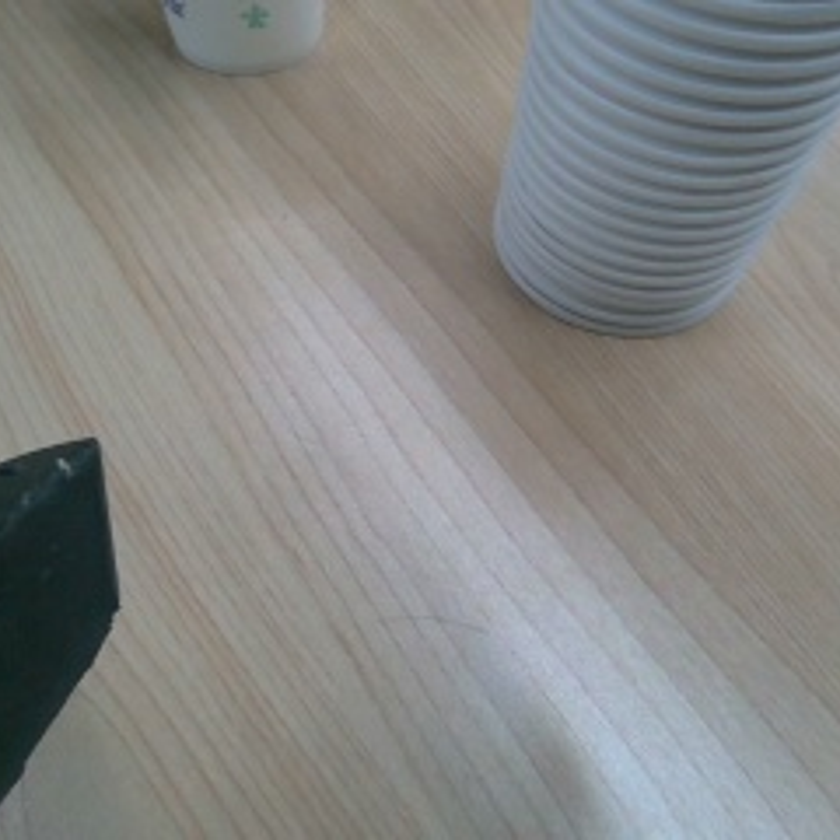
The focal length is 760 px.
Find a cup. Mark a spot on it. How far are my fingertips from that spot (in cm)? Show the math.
Where the fingertips would meet: pixel (471, 463), depth ≈ 11.2 cm
Cup: pixel (239, 36), depth ≈ 24.9 cm
Forward = object depth - fingertip depth = 24.9 - 11.2 = 13.7 cm
Right of the fingertips ≈ -6.5 cm
Down from the fingertips ≈ -13.2 cm
Distance = √(forward² + right² + down²) = √(13.7² + (-6.5)² + (-13.2)²) = 20.1 cm
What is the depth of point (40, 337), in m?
0.20
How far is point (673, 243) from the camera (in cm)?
17.8
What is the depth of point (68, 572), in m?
0.08
